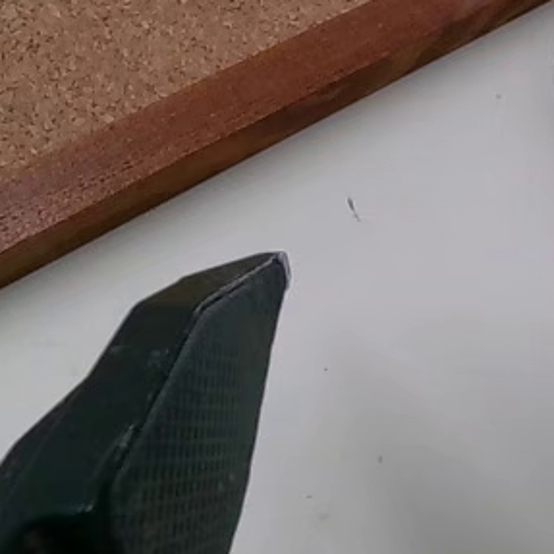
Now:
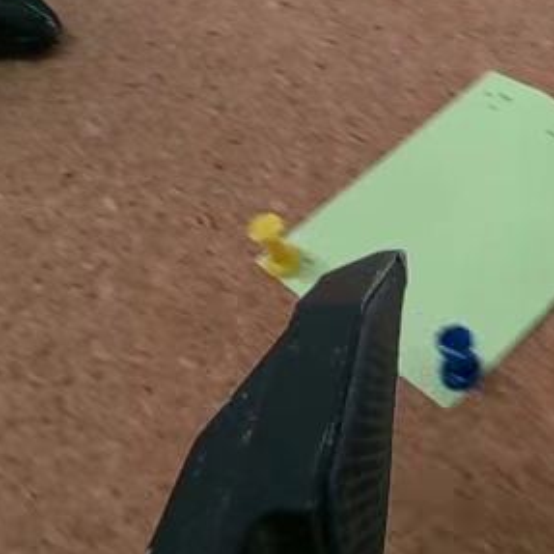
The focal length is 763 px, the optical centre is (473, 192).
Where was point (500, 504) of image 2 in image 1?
[164, 8]
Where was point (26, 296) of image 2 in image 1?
out of view
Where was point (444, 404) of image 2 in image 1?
out of view
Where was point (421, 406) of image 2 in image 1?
out of view
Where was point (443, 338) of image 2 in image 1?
out of view
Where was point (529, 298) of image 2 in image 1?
out of view
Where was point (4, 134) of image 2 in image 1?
out of view
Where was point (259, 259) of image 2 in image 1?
out of view
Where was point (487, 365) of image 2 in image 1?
out of view
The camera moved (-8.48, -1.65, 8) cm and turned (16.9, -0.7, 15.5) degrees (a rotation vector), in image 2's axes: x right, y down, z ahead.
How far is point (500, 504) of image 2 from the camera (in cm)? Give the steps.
In image 1: (164, 8)
Lens distortion: small
Without the rotation = (164, 8) rotated by (-16.9, 0.7, -15.5) degrees = (171, 320)
Shift in x = 171 - 500 = -329 px
Pixels from centre = 171 - 473 = -302 px
Depth = (focal length * move right - pixels from centre * move ahead) / shift = (763 * (-8.48) - (-302) * 8) / (-329) = (-6470.24 - (-2416)) / (-329) = -4054.24 / (-329) = 12.3 cm
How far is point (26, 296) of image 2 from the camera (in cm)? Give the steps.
In image 1: out of view, so can't triangulate
Depth: about 14.5 cm
